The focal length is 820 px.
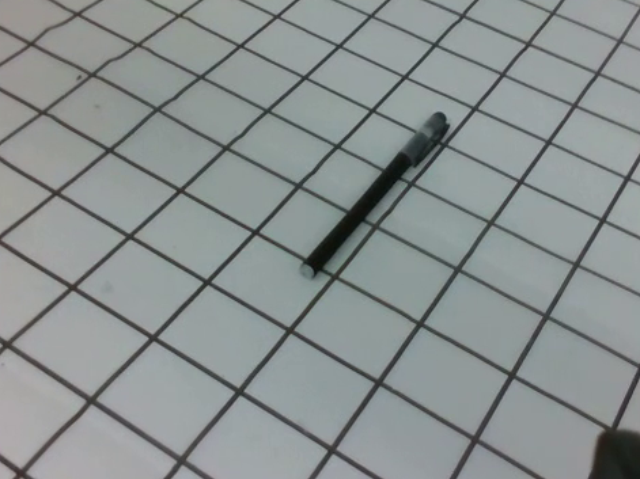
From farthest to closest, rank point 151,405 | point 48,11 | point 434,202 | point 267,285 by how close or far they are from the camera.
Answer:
point 48,11 > point 434,202 > point 267,285 > point 151,405

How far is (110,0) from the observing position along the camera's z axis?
0.525m

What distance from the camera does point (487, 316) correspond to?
1.301ft

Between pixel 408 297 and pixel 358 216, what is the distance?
0.053 meters

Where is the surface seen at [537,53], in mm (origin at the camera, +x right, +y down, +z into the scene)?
(138, -118, 530)

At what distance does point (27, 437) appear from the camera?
341mm

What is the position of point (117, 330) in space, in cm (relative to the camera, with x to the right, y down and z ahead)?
(-9.2, 4.2, 37.6)

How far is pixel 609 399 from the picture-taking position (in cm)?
37.3

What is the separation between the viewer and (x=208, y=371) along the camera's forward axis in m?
0.365

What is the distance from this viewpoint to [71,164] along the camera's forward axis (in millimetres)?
437

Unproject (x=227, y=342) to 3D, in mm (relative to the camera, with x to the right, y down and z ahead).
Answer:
(-42, 47, 377)

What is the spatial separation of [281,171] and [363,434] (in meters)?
0.159

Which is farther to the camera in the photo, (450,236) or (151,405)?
(450,236)

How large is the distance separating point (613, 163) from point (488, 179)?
77 millimetres

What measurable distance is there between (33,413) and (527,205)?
0.883 ft

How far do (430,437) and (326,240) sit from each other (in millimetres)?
113

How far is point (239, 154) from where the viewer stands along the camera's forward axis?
453mm

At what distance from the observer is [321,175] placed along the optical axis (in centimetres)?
44.8

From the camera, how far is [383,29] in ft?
1.750

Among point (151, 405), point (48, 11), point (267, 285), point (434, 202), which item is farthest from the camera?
point (48, 11)

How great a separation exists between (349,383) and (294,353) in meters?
0.029

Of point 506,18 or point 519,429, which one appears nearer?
point 519,429

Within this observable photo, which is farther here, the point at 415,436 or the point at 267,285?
the point at 267,285
